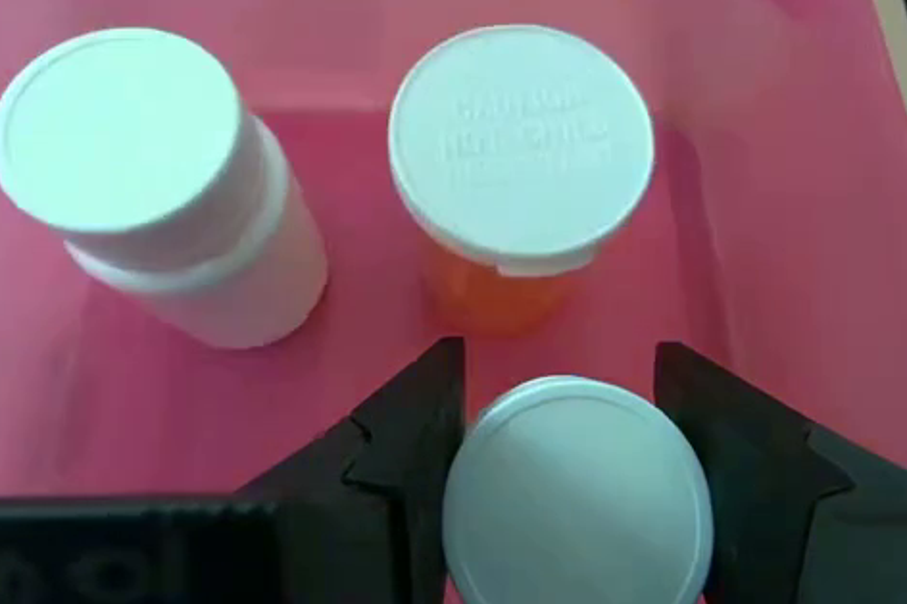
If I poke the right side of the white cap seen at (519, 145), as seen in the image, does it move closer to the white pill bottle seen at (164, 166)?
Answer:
yes
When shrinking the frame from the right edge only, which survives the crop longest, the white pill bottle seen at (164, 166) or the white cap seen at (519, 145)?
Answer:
the white pill bottle
